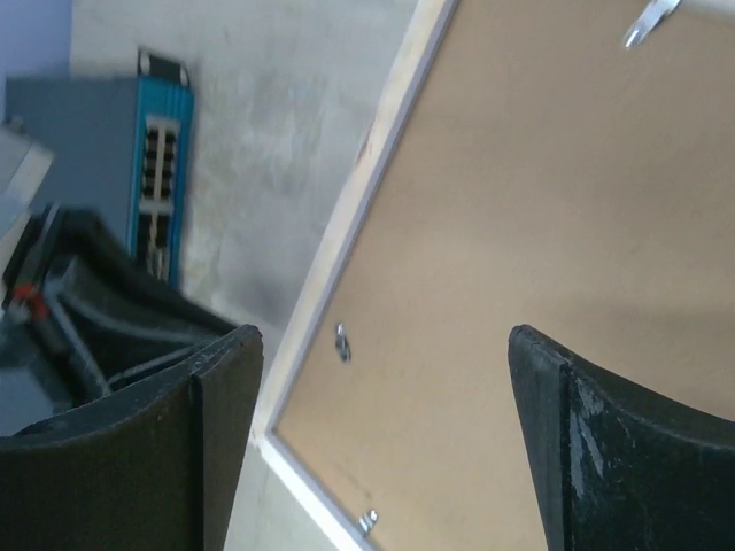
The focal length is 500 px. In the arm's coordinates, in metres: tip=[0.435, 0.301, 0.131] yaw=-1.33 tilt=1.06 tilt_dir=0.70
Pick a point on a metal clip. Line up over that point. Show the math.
Metal clip: pixel (636, 31)
Where the gripper would land: (523, 316)
Offset right in the image ~ 0.048 m
Offset up in the image ~ 0.119 m
Image right, in the arm's axes = (cos(yaw), sin(yaw)) = (cos(-1.33), sin(-1.33)) = (0.238, -0.971)
Image up, in the arm's axes = (-sin(yaw), cos(yaw)) = (0.971, 0.238)
Move = offset right * image right + offset up * image up = 0.048 * (0.238, -0.971) + 0.119 * (0.971, 0.238) = (0.127, -0.018) m
Target = tip + move = (0.435, 0.301) + (0.127, -0.018) = (0.562, 0.283) m
Length of the move = sqrt(0.127**2 + (-0.018)**2) = 0.128 m
Lined up to begin with (within 0.02 m)? 0.128 >= 0.02, so no
